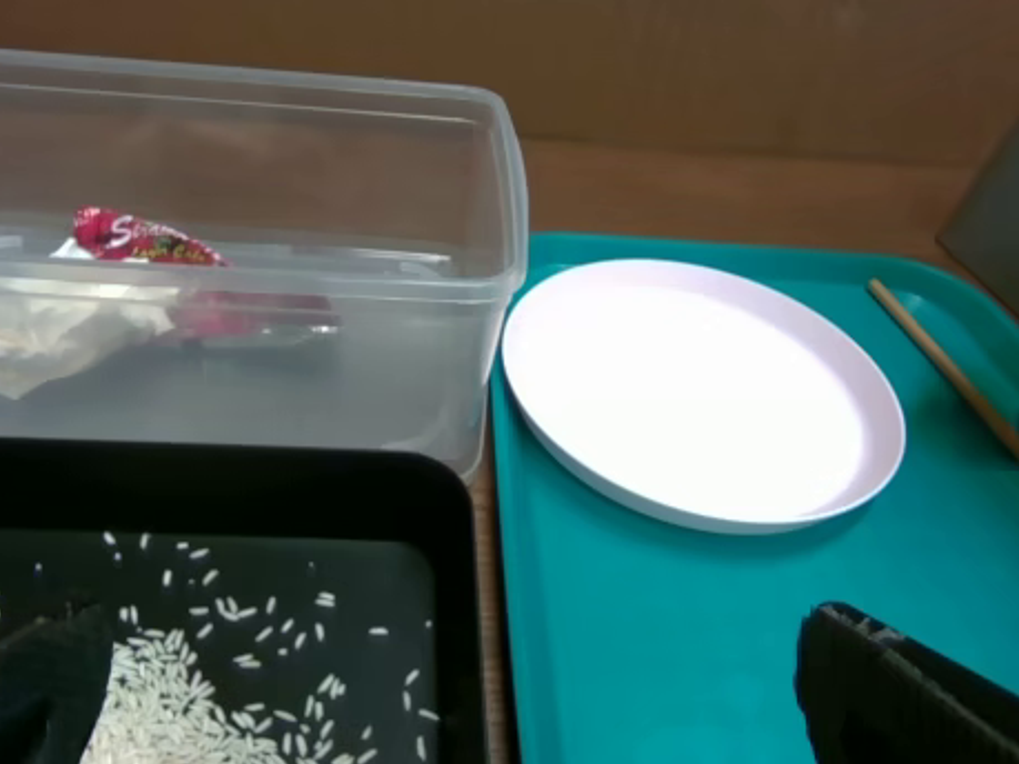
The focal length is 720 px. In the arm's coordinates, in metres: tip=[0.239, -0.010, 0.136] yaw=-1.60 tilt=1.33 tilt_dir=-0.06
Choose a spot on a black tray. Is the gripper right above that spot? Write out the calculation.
Black tray: at (338, 520)
Spot straight below the gripper: below the picture
Offset right in the picture ~ -0.032 m
Offset up in the picture ~ 0.120 m
Picture right, in the arm's axes = (cos(yaw), sin(yaw)) = (cos(-1.60), sin(-1.60)) = (-0.029, -1.000)
Picture up, in the arm's axes = (-sin(yaw), cos(yaw)) = (1.000, -0.029)
Move = offset right * picture right + offset up * picture up = -0.032 * (-0.029, -1.000) + 0.120 * (1.000, -0.029) = (0.121, 0.029) m
New position = tip + move = (0.239, -0.010) + (0.121, 0.029) = (0.360, 0.019) m
Distance to move = sqrt(0.121**2 + 0.029**2) = 0.124 m
Lined up (within 0.02 m)? 0.124 >= 0.02, so no
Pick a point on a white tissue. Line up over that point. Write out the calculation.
White tissue: at (23, 332)
Spot straight below the gripper: below the picture
Offset right in the picture ~ -0.150 m
Offset up in the picture ~ 0.158 m
Picture right, in the arm's axes = (cos(yaw), sin(yaw)) = (cos(-1.60), sin(-1.60)) = (-0.029, -1.000)
Picture up, in the arm's axes = (-sin(yaw), cos(yaw)) = (1.000, -0.029)
Move = offset right * picture right + offset up * picture up = -0.150 * (-0.029, -1.000) + 0.158 * (1.000, -0.029) = (0.162, 0.145) m
New position = tip + move = (0.239, -0.010) + (0.162, 0.145) = (0.401, 0.135) m
Distance to move = sqrt(0.162**2 + 0.145**2) = 0.217 m
Lined up before the move (within 0.02 m)? 0.217 >= 0.02, so no
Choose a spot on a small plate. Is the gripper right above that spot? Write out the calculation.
Small plate: at (704, 396)
Spot straight below the gripper: below the picture
Offset right in the picture ~ 0.135 m
Offset up in the picture ~ 0.211 m
Picture right, in the arm's axes = (cos(yaw), sin(yaw)) = (cos(-1.60), sin(-1.60)) = (-0.029, -1.000)
Picture up, in the arm's axes = (-sin(yaw), cos(yaw)) = (1.000, -0.029)
Move = offset right * picture right + offset up * picture up = 0.135 * (-0.029, -1.000) + 0.211 * (1.000, -0.029) = (0.207, -0.141) m
New position = tip + move = (0.239, -0.010) + (0.207, -0.141) = (0.446, -0.151) m
Distance to move = sqrt(0.207**2 + (-0.141)**2) = 0.250 m
Lined up (within 0.02 m)? 0.250 >= 0.02, so no
